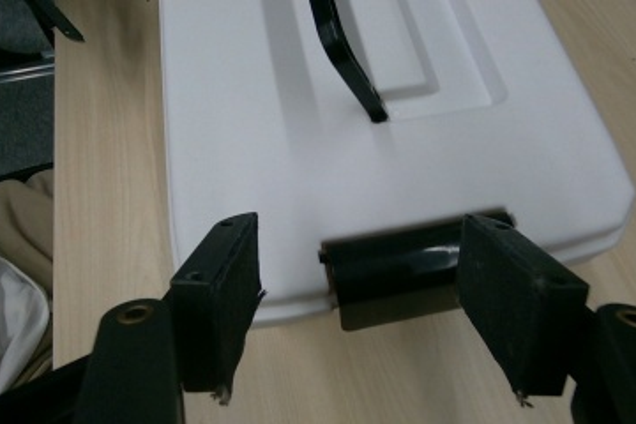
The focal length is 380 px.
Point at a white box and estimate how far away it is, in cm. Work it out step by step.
Pixel: (301, 159)
Opposite edges: (168, 165), (614, 144)
Size in the image = √((614 − 168)² + (165 − 144)²) = 446 px
Physical size ≈ 17.8 cm
Distance from the camera = focal length × physical size / size in the image = 380 × 17.8 / 446 = 15.2 cm
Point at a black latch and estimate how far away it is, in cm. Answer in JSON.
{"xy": [407, 265], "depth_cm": 13.4}
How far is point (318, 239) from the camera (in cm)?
14.0
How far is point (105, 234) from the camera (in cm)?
29.6
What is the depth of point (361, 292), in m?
0.135
